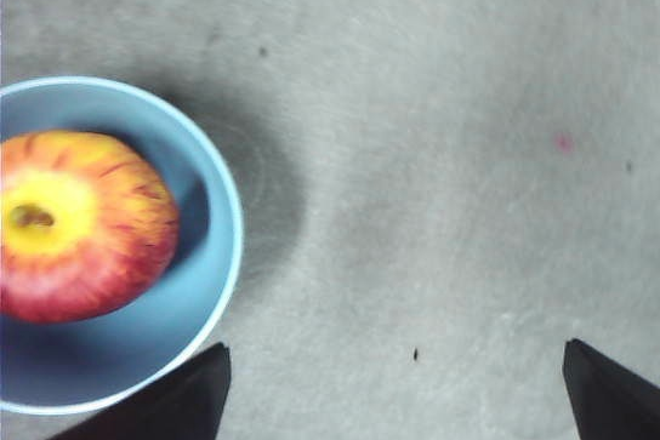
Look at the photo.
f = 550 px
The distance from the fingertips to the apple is 12.9 cm.
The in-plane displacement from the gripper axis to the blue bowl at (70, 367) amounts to 12.5 cm to the left and 5.4 cm down.
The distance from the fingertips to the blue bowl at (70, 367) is 15.4 cm.
